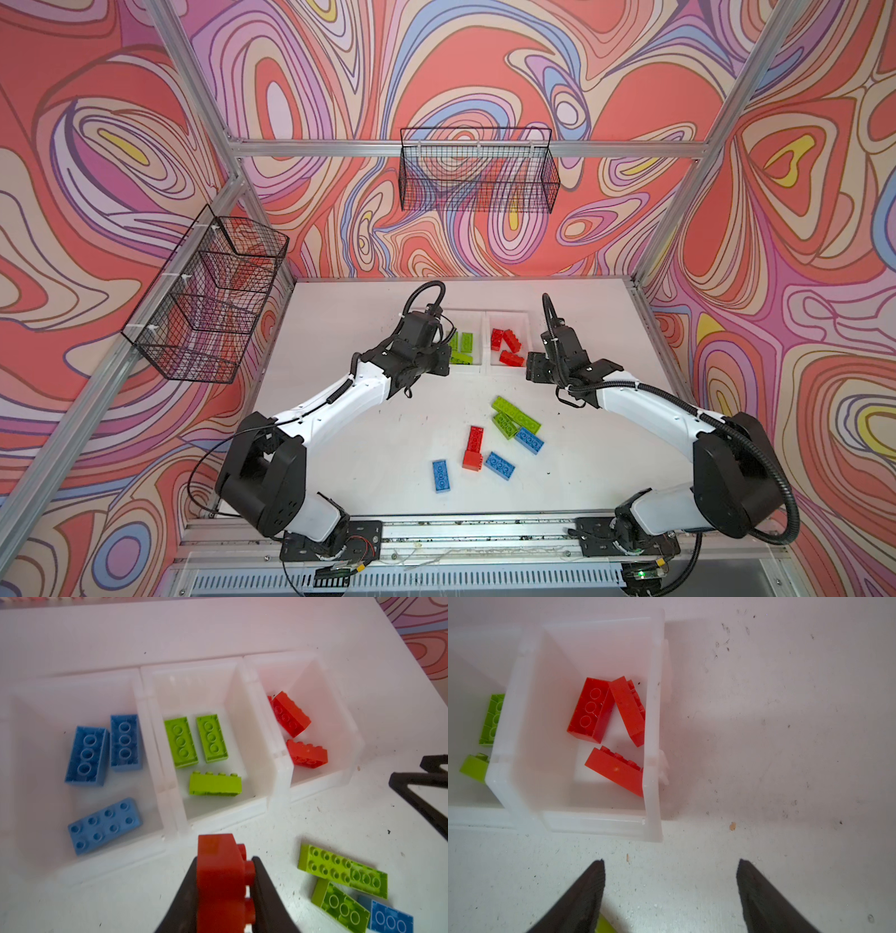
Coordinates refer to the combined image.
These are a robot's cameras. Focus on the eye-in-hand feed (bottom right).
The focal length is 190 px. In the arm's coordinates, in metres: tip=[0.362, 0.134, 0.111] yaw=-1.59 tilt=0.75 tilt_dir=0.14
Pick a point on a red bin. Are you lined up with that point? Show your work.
Red bin: pixel (599, 826)
Going straight down, the gripper lands at: (681, 845)
Error right in the picture ≈ -0.067 m
Error up in the picture ≈ 0.019 m
Picture right, in the arm's axes = (cos(yaw), sin(yaw)) = (cos(-1.59), sin(-1.59)) = (-0.019, -1.000)
Picture up, in the arm's axes = (-sin(yaw), cos(yaw)) = (1.000, -0.019)
Move = error right · picture right + error up · picture up = -0.067 · (-0.019, -1.000) + 0.019 · (1.000, -0.019) = (0.020, 0.067) m
New position = tip + move = (0.362, 0.134) + (0.020, 0.067) = (0.382, 0.201) m
Distance to move = √(0.020² + 0.067²) = 0.070 m
Lined up (within 0.02 m)? 0.070 ≥ 0.02, so no
